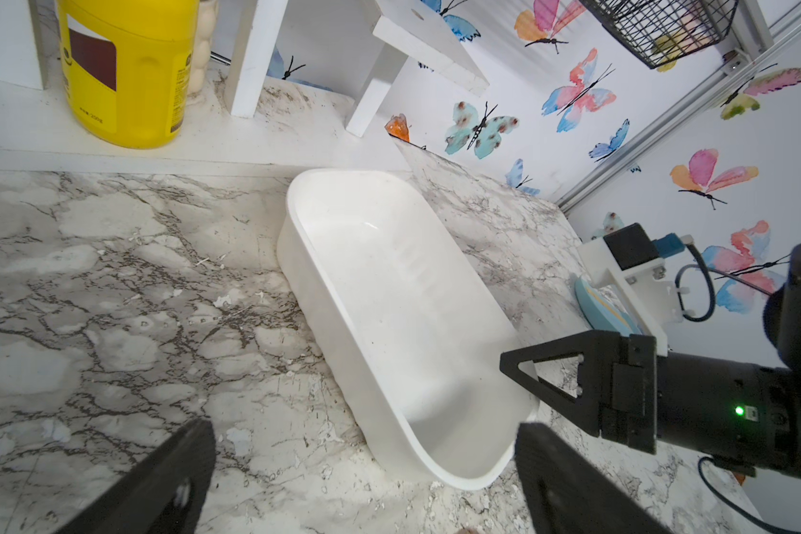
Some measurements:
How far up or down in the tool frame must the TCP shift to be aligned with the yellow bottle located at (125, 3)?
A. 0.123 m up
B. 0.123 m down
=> A. 0.123 m up
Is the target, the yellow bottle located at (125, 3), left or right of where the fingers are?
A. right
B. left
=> B. left
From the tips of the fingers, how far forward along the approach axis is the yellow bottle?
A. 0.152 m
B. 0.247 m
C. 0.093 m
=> A. 0.152 m
